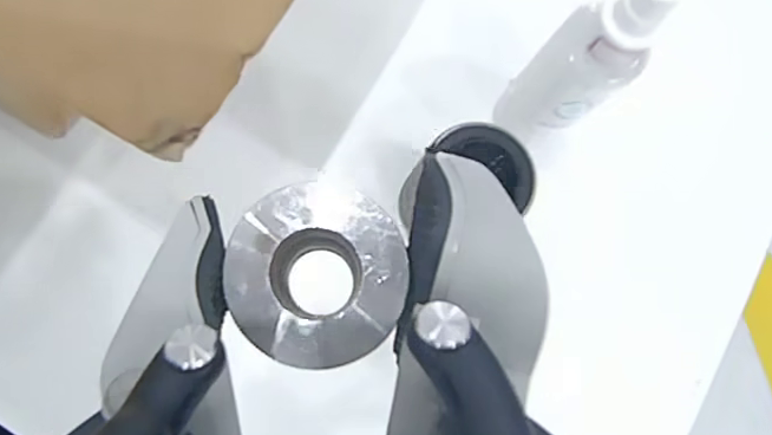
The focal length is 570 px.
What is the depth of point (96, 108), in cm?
16.4
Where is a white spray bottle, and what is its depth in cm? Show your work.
Pixel: (590, 59)
Edges: (552, 34), (617, 91)
Size in the image = √((617 - 552)² + (91 - 34)²) = 86 px
Physical size ≈ 3.8 cm
Distance from the camera = focal length · physical size / size in the image = 570 · 3.8 / 86 = 25.2 cm
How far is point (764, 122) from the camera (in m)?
0.330
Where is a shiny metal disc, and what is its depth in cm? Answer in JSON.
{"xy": [315, 286], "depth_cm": 11.0}
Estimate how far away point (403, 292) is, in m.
0.108
